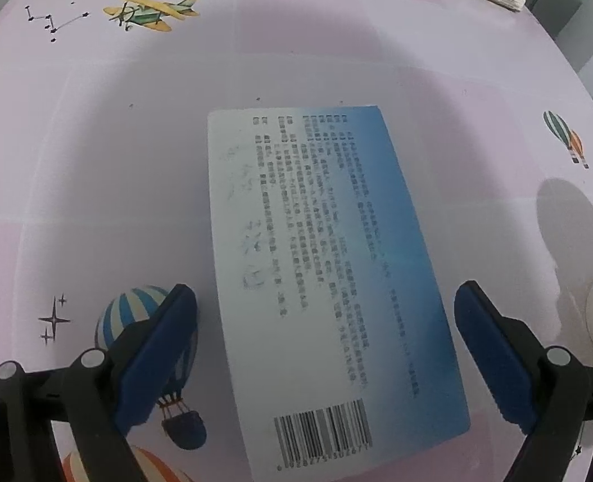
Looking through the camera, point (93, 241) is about 121 millimeters away.
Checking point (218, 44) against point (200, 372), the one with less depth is point (200, 372).
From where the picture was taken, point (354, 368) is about 94 millimeters away.
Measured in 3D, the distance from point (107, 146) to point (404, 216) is 129 millimeters.
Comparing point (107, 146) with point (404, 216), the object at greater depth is point (107, 146).
